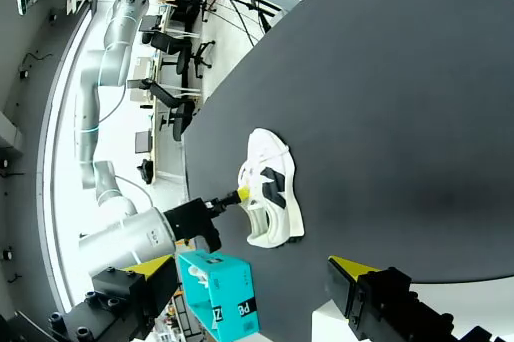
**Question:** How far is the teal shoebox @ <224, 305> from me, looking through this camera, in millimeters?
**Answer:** Its depth is about 587 millimeters.

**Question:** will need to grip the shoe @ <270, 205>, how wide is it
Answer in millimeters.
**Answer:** 105 millimeters wide.

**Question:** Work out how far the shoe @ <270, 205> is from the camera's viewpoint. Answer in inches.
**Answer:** 17.2 inches from the camera.

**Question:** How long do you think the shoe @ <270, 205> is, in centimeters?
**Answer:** close to 27.8 centimeters

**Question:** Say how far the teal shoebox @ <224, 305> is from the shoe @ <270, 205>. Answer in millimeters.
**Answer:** It comes to 399 millimeters.

